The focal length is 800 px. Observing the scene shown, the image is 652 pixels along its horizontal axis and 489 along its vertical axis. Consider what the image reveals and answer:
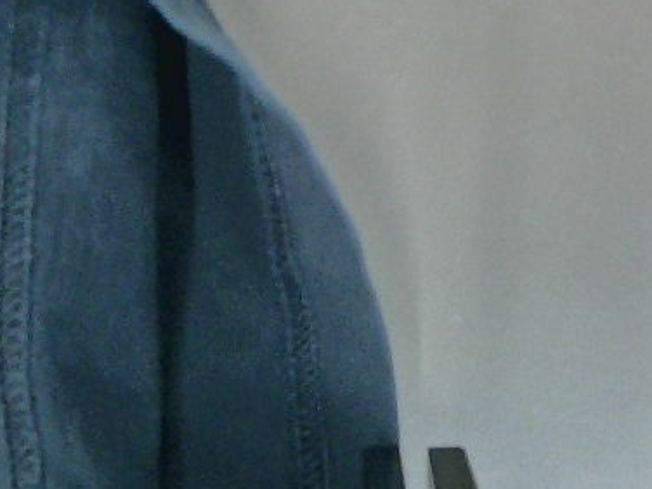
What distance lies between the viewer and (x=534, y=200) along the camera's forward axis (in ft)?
0.672

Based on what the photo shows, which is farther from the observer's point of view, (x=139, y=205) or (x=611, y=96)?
(x=611, y=96)

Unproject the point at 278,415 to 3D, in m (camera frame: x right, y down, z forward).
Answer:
(-0.009, 0.034, 0.161)

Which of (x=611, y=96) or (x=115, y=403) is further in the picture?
(x=611, y=96)

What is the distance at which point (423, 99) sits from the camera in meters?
0.205

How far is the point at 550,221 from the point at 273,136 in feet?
0.259

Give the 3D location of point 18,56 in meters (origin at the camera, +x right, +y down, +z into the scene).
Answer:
(-0.063, -0.038, 0.164)

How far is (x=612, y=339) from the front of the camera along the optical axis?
0.199 meters

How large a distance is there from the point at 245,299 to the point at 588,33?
13.2 cm

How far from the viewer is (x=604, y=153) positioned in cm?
21.5

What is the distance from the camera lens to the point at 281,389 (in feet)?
0.531

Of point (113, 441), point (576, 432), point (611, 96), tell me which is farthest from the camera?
point (611, 96)

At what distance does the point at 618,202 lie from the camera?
0.212 m

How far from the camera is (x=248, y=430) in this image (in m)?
0.161

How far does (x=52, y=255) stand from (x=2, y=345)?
0.019 meters

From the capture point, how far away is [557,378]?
0.632 feet

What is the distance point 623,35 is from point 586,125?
3.5 centimetres

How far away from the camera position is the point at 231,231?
0.553 feet

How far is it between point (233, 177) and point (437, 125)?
61 mm

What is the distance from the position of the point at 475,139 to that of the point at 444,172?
1.4 cm

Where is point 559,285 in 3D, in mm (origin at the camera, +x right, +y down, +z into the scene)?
(58, 10, 200)

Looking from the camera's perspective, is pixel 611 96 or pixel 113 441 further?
pixel 611 96

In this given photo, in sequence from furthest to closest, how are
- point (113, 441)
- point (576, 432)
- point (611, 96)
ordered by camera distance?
point (611, 96), point (576, 432), point (113, 441)
